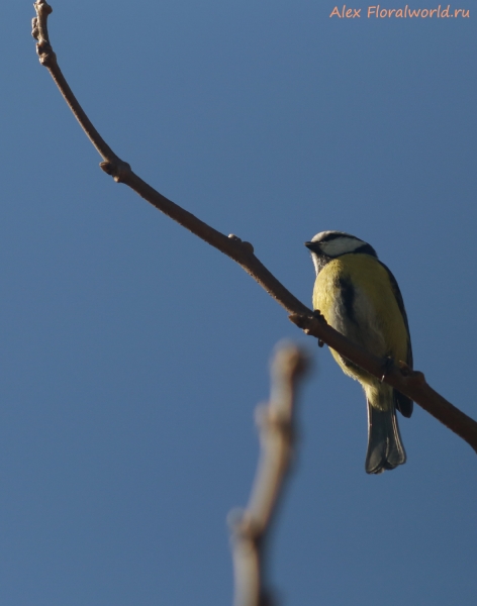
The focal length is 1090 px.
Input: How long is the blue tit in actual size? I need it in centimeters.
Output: 10.8 cm.
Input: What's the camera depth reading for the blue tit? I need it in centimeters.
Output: 48.0 cm.
